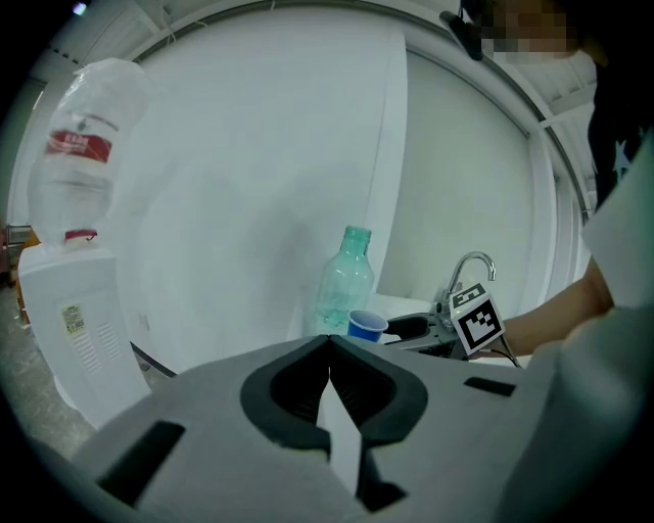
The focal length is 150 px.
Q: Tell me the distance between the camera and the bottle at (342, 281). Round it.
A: 0.33 meters.
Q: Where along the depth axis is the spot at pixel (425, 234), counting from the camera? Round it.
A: 0.65 meters.
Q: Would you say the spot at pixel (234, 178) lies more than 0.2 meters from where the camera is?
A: Yes.
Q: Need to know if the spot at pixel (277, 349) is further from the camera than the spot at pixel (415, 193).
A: No.
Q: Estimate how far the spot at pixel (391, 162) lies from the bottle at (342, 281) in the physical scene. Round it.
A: 0.42 meters.
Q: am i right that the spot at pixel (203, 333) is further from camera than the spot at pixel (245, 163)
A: Yes.
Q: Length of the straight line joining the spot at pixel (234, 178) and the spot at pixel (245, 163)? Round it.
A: 0.06 meters.
